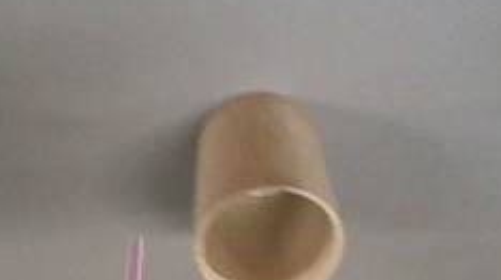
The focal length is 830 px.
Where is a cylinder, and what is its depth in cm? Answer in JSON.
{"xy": [266, 221], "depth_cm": 53.3}
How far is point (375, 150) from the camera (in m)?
0.566
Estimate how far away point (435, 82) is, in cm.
53.7
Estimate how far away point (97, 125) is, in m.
0.567
